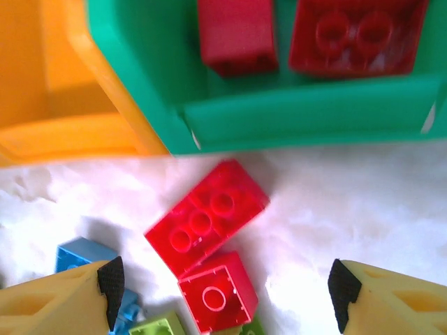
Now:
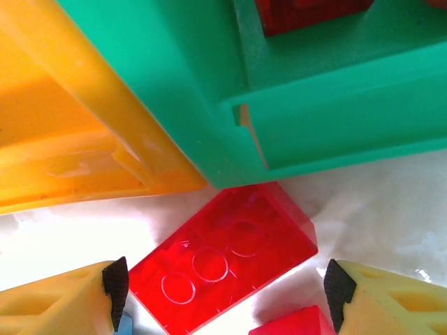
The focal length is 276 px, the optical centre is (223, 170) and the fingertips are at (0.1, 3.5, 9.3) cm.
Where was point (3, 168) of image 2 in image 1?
[57, 132]
